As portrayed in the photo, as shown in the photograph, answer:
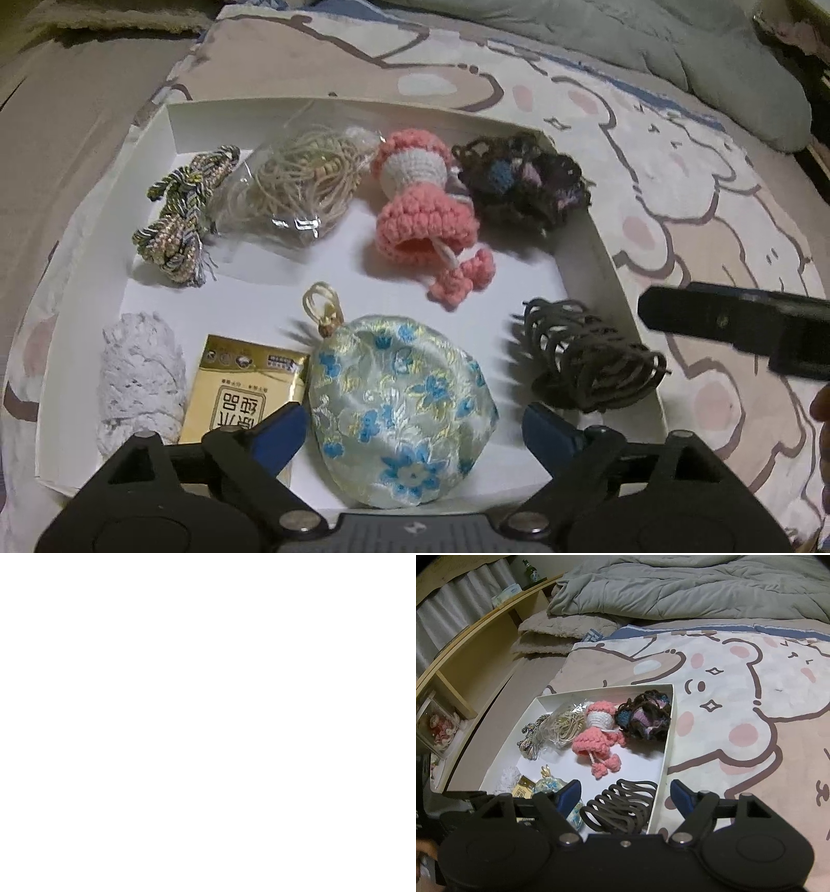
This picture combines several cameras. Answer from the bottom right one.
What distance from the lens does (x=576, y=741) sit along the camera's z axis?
0.277 metres

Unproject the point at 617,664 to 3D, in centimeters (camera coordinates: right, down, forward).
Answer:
(-2.2, -17.8, 46.3)

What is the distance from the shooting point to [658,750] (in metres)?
0.275

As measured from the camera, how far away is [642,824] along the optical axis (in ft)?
0.592

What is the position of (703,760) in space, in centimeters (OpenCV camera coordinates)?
(10.1, 3.3, 23.8)

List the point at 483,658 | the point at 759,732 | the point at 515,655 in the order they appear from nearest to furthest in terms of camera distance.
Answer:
the point at 759,732 → the point at 483,658 → the point at 515,655

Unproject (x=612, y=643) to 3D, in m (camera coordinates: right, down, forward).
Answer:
(-0.039, -0.255, 0.495)

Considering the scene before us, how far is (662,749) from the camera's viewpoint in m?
0.274

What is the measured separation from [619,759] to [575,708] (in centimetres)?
12.6

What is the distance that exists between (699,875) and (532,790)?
28.3 centimetres

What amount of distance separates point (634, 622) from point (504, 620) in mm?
777

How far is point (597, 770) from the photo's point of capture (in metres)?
0.273

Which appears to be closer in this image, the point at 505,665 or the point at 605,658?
the point at 605,658

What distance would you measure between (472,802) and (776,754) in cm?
38.4

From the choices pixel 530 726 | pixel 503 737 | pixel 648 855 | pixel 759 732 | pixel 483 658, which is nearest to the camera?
pixel 648 855

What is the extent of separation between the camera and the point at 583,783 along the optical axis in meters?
0.280

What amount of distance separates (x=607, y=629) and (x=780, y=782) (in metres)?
0.652

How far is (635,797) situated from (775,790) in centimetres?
17.4

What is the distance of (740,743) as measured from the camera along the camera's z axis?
0.762ft

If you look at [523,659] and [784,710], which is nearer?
[784,710]

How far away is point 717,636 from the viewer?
382 mm

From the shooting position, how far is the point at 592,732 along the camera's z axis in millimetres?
280
